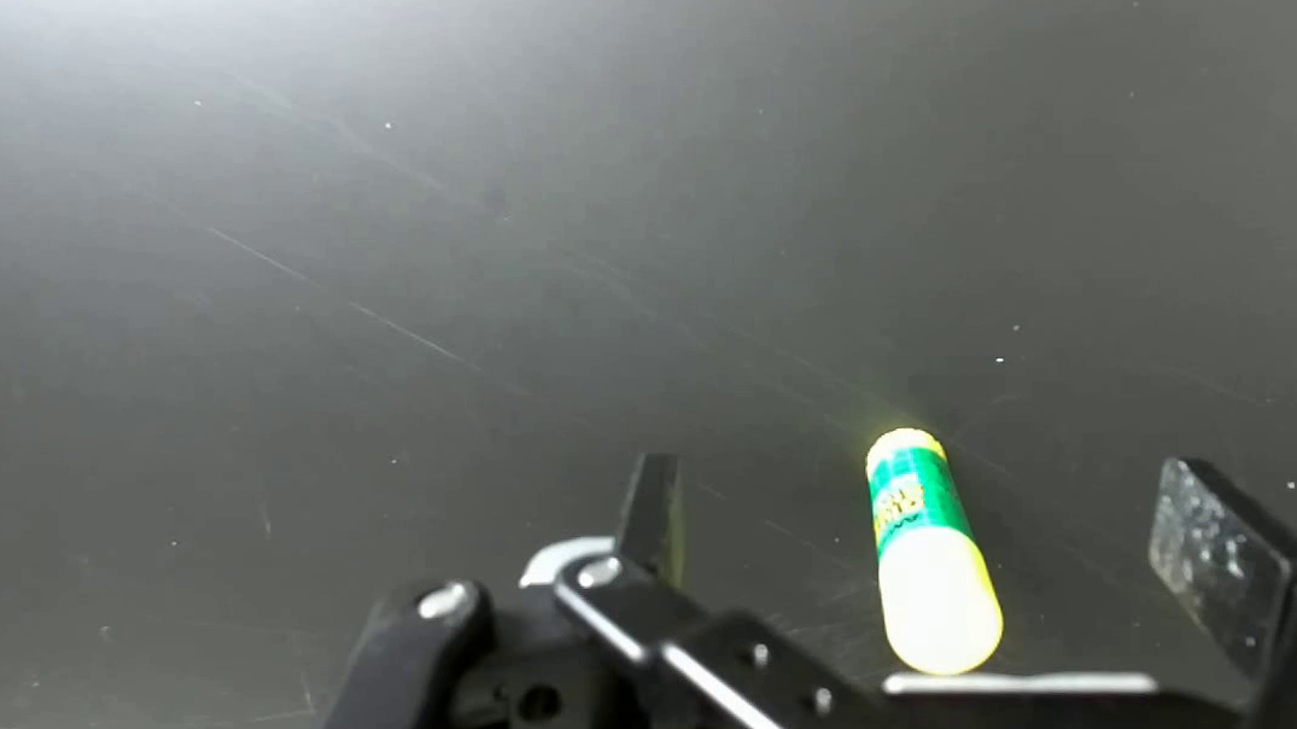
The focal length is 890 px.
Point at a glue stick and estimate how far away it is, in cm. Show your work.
Location: (933, 576)
Edge pixels: (878, 567), (971, 537)
Size in pixels = √((971 − 878)² + (567 − 537)²) = 98 px
True size ≈ 2.8 cm
Distance = focal length × true size ÷ size in pixels = 890 × 2.8 ÷ 98 = 25.4 cm
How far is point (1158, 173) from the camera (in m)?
0.301
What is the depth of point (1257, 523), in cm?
13.1
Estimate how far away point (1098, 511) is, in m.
0.341
